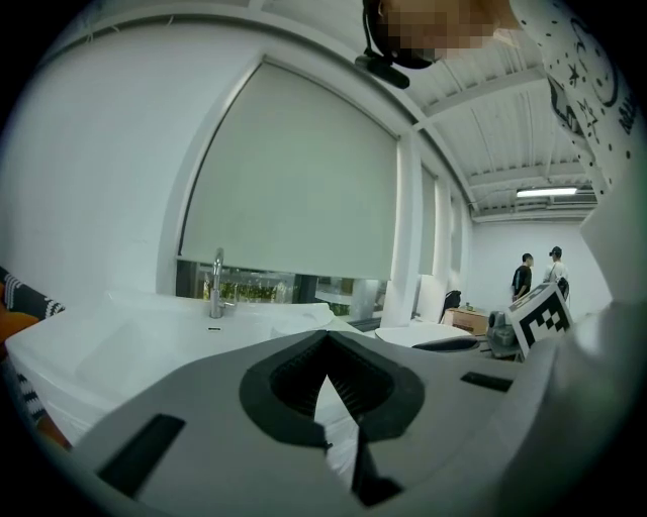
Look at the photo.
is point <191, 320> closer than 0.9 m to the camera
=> yes
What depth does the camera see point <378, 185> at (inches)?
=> 48.5 in, roughly.
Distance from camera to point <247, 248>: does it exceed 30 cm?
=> yes
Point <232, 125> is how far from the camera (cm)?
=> Depth: 63.1 cm.
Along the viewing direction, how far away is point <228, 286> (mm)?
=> The camera is 899 mm from point <228, 286>.
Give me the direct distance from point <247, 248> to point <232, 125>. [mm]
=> About 730 mm, straight-line.
